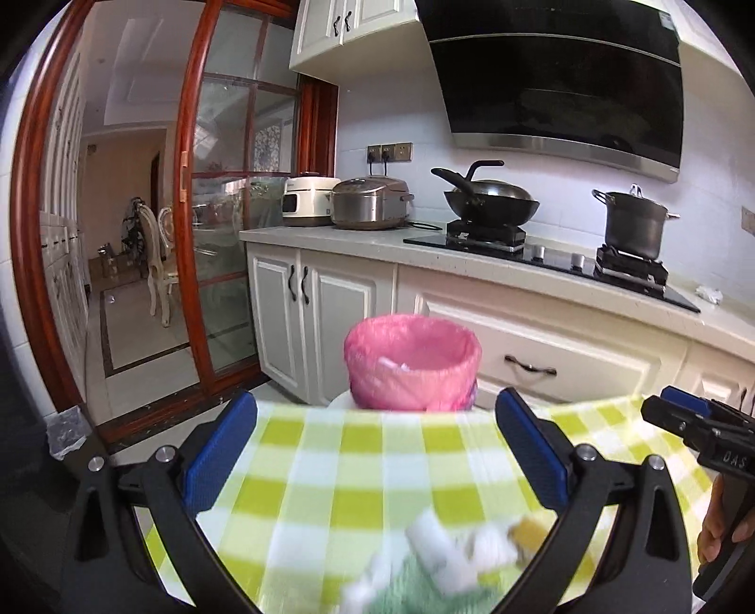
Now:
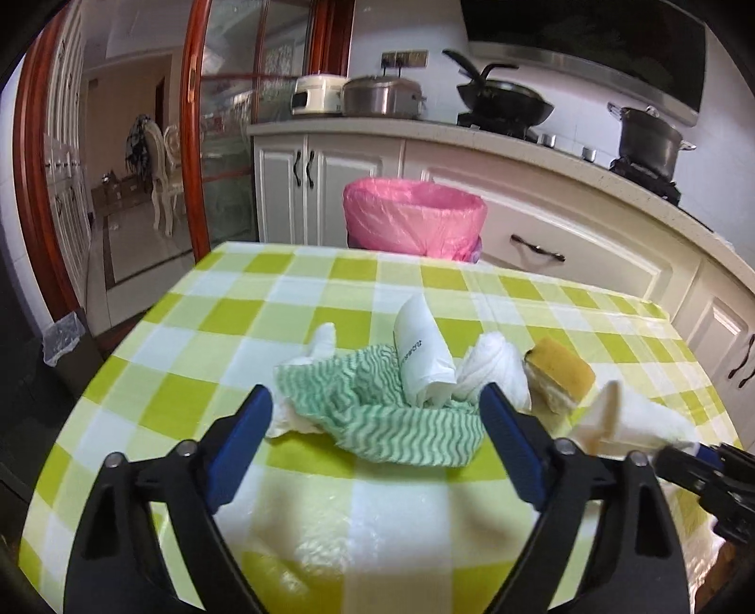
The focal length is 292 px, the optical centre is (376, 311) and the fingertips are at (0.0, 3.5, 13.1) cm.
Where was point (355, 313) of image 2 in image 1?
[368, 493]
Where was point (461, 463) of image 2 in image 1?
out of view
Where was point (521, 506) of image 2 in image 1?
out of view
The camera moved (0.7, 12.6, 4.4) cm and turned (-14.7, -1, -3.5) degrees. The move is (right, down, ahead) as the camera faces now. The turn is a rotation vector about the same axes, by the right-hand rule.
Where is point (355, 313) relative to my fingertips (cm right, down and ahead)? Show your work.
Same point in image 1: (368, 493)
Lens distortion: too large to triangulate
Estimated depth ≈ 28.9 cm
Right of the camera = (x - centre x) · depth / focal length = (355 - 376) · 28.9 / 292 = -2.1 cm
Down from the camera = (y - centre y) · depth / focal length = (313 - 311) · 28.9 / 292 = 0.2 cm
Offset = (right, down, depth) - fingertips = (-2.1, 0.2, 28.9) - (0.0, 3.5, 13.1) = (-2.1, -3.3, 15.8) cm
Would the fingertips close on that exact spot? no
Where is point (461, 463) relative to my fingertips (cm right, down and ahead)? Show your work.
Same point in image 1: out of view, so can't triangulate
Estimated depth ≈ 14.4 cm
Right of the camera ≈ 4.8 cm
Down from the camera ≈ 8.6 cm
Offset = (right, down, depth) - fingertips = (4.8, 8.6, 14.4) - (0.0, 3.5, 13.1) = (4.8, 5.1, 1.3) cm
Would the fingertips close on that exact spot? no
